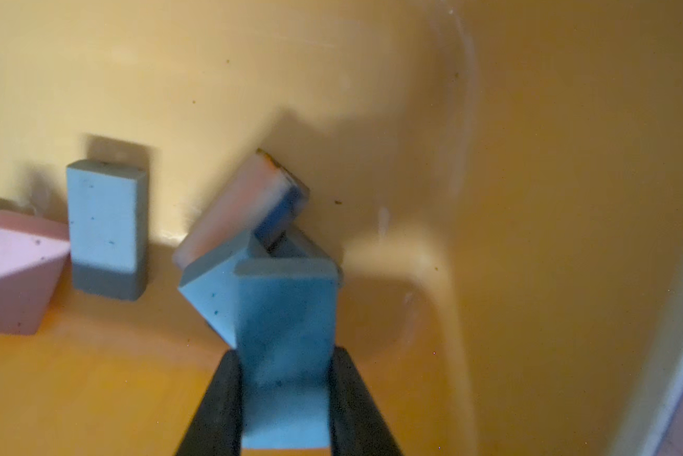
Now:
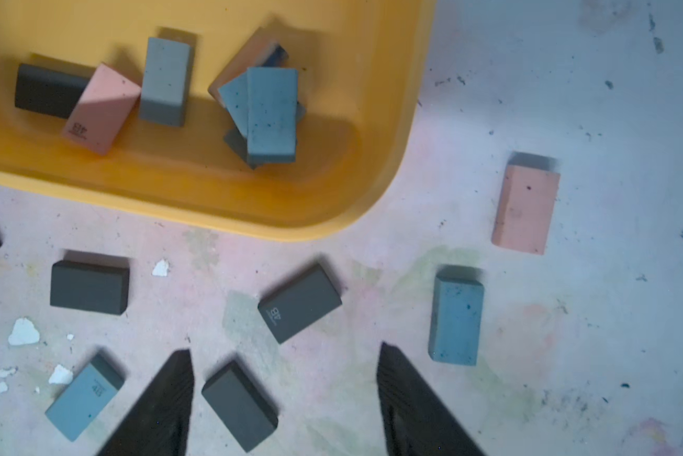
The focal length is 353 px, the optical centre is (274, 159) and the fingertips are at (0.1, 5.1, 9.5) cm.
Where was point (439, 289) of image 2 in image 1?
out of view
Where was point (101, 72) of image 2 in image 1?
out of view
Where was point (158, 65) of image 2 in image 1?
[89, 213]
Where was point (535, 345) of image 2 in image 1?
out of view
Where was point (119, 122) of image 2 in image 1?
[45, 292]
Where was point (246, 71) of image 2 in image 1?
[230, 261]
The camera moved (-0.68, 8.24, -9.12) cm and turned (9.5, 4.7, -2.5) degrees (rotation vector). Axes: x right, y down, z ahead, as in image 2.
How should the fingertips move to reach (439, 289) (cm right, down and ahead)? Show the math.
Same point in image 1: out of view, so can't triangulate
Estimated depth ≈ 20.4 cm
Right of the camera ≈ 9.5 cm
Down from the camera ≈ 7.0 cm
Offset = (right, down, depth) - fingertips = (9.5, 7.0, 20.4) - (0.1, 5.1, 9.5) = (9.4, 1.9, 10.9) cm
Between the fingers? no
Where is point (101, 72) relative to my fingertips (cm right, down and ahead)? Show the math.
Same point in image 1: out of view, so can't triangulate
Estimated depth ≈ 19.5 cm
Right of the camera ≈ -9.6 cm
Down from the camera ≈ -4.5 cm
Offset = (right, down, depth) - fingertips = (-9.6, -4.5, 19.5) - (0.1, 5.1, 9.5) = (-9.7, -9.6, 10.0) cm
Between the fingers? no
